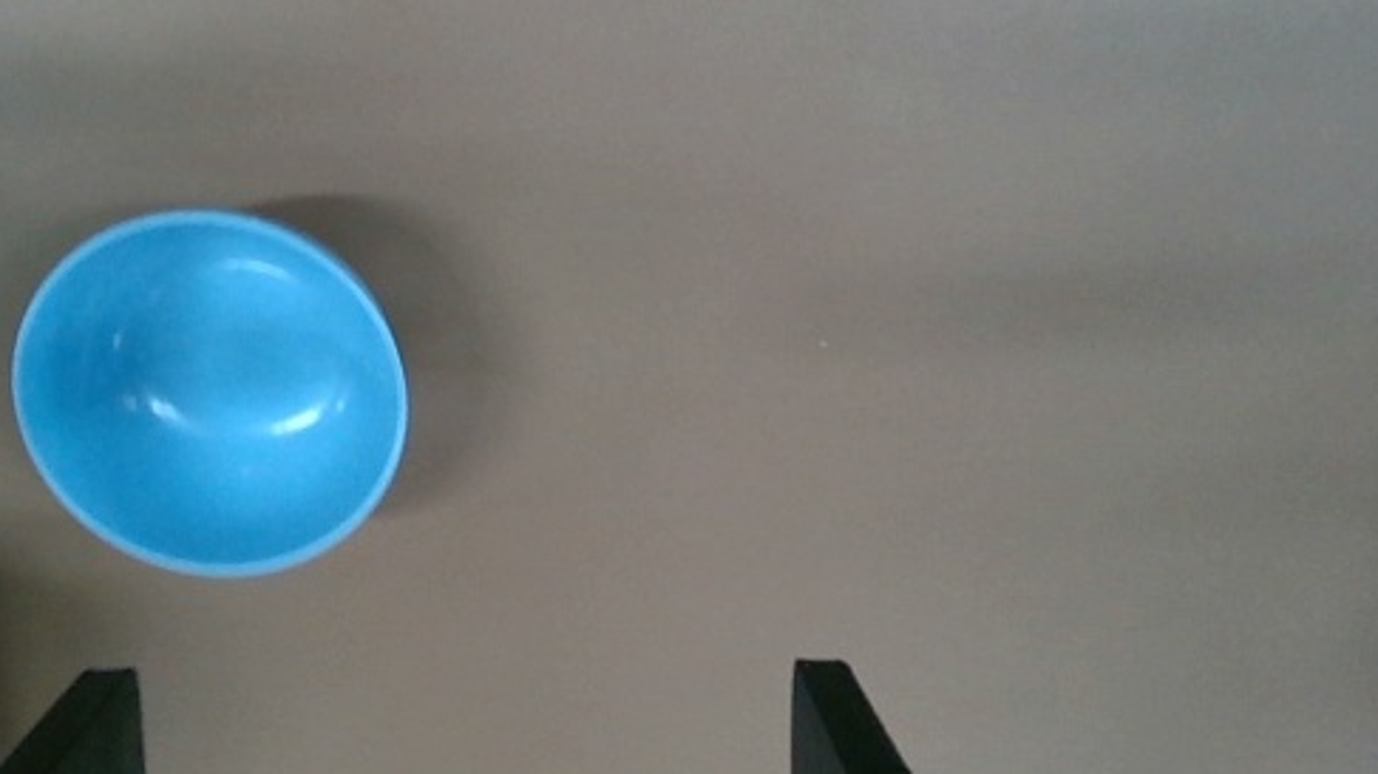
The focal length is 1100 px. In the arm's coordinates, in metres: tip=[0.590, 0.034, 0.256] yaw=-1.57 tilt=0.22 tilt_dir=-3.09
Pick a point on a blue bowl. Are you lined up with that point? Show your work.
Blue bowl: pixel (208, 387)
Where the gripper would land: (504, 225)
Gap right in the image ~ -0.116 m
Gap up in the image ~ -0.058 m
Image right, in the arm's axes = (cos(yaw), sin(yaw)) = (cos(-1.57), sin(-1.57)) = (0.001, -1.000)
Image up, in the arm's axes = (-sin(yaw), cos(yaw)) = (1.000, 0.001)
Move = gap right * image right + gap up * image up = -0.116 * (0.001, -1.000) + (-0.058) * (1.000, 0.001) = (-0.058, 0.116) m
Goal = tip + move = (0.590, 0.034) + (-0.058, 0.116) = (0.532, 0.150) m
Distance to move = sqrt((-0.058)**2 + 0.116**2) = 0.130 m
Lined up (within 0.02 m)? 0.130 >= 0.02, so no
